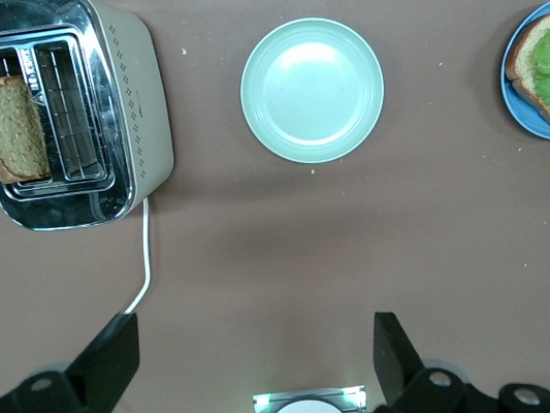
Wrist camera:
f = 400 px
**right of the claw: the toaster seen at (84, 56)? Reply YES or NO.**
NO

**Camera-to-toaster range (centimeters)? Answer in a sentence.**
The depth of the toaster is 39.1 centimeters.

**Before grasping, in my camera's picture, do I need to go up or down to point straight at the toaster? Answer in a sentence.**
In this camera frame, the fingers aim at the toaster once they move up.

